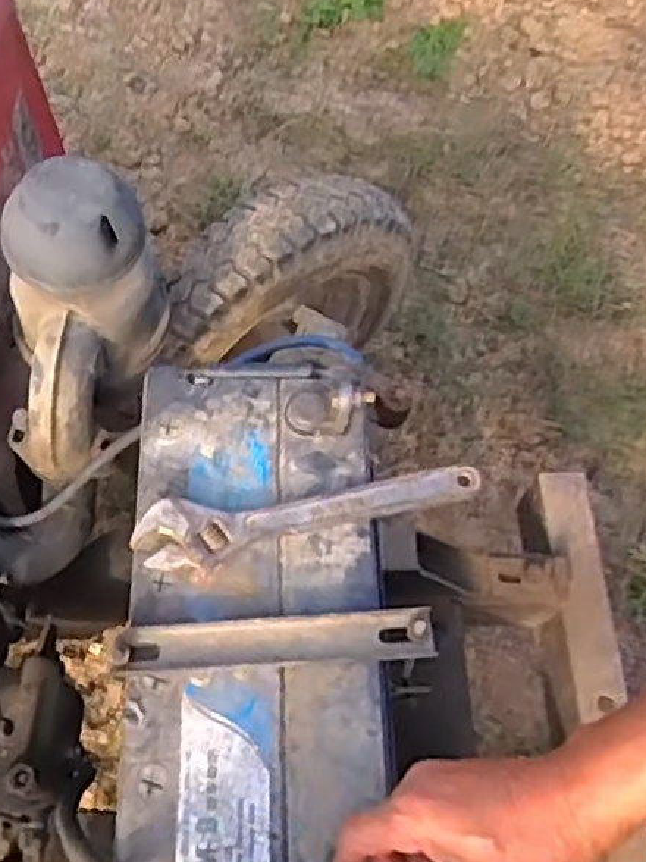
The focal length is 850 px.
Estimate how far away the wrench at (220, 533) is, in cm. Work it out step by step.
Edges: (131, 535), (472, 499)
Real size across the line of sight ≈ 23.5 cm
Size in pixels = √((472 − 131)² + (535 − 499)²) = 343 px
Distance = focal length × real size / size in pixels = 850 × 23.5 / 343 = 58.2 cm
